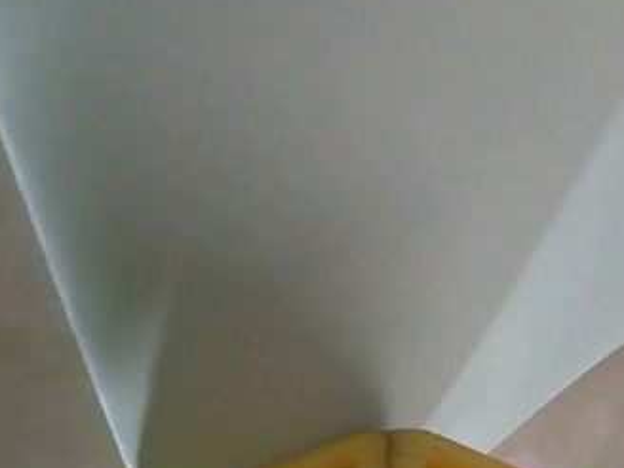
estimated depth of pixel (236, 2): 0.062 meters.
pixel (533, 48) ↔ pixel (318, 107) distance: 0.033 meters.
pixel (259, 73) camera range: 0.066 meters.
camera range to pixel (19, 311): 0.061 meters.
